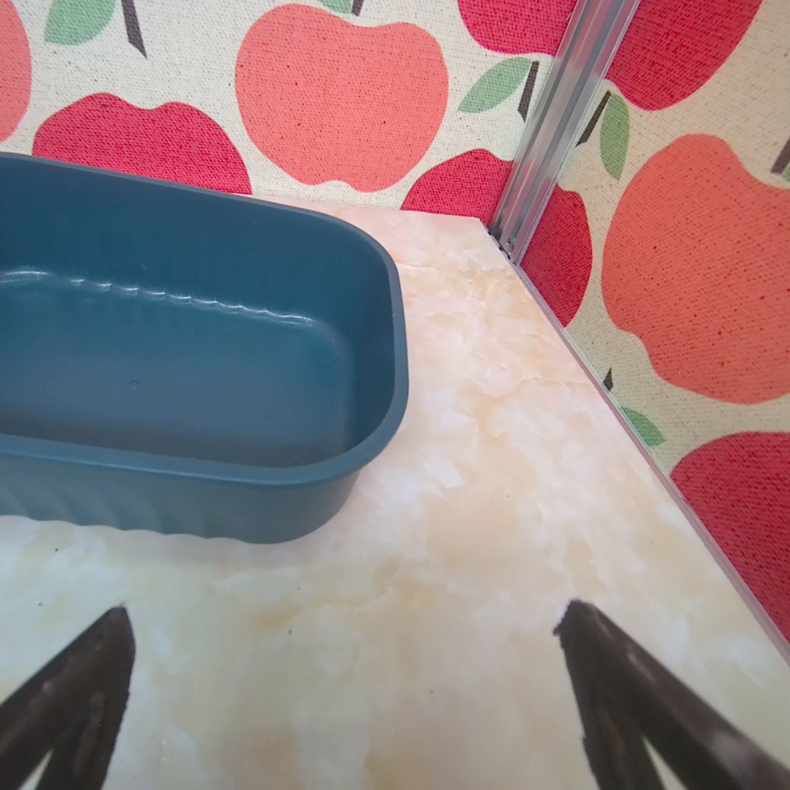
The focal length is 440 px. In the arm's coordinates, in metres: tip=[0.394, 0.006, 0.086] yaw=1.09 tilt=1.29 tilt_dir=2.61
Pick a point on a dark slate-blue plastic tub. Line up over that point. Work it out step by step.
Dark slate-blue plastic tub: at (120, 492)
Going straight down, the gripper lands at: (305, 718)
Error right in the image: about -0.064 m
Error up in the image: about 0.043 m
Image right, in the arm's axes = (cos(yaw), sin(yaw)) = (cos(1.09), sin(1.09)) = (0.462, 0.887)
Image up, in the arm's axes = (-sin(yaw), cos(yaw)) = (-0.887, 0.462)
Move = error right * image right + error up * image up = -0.064 * (0.462, 0.887) + 0.043 * (-0.887, 0.462) = (-0.068, -0.037) m
Target = tip + move = (0.394, 0.006) + (-0.068, -0.037) = (0.326, -0.031) m
Length of the move = sqrt((-0.068)^2 + (-0.037)^2) = 0.077 m
Lined up to begin with (within 0.02 m)? 0.077 >= 0.02, so no
